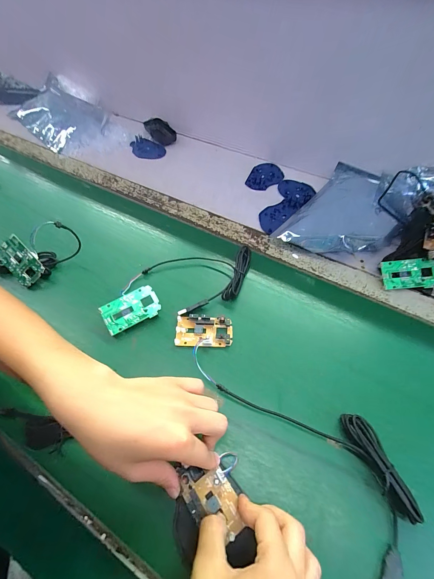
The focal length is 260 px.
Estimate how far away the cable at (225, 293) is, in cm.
40.3
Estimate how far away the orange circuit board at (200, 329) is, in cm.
36.5
